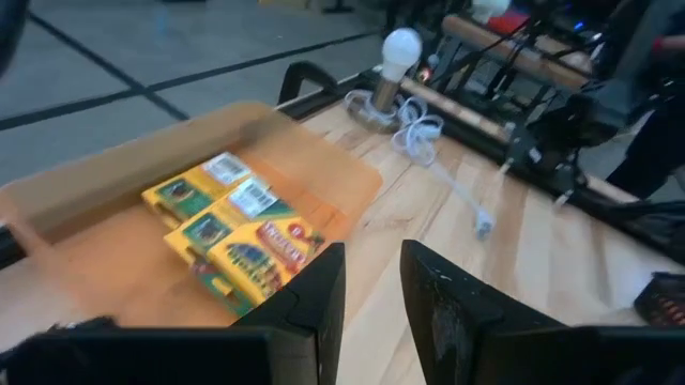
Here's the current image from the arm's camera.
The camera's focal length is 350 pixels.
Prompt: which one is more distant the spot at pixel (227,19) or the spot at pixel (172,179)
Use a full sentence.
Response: Ranking the spot at pixel (227,19) and the spot at pixel (172,179) by depth, the farther comes out as the spot at pixel (227,19).

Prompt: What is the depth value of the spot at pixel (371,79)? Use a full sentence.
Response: The distance between the lens and the spot at pixel (371,79) is 27.2 inches.

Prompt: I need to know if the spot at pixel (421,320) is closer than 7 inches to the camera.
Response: Yes

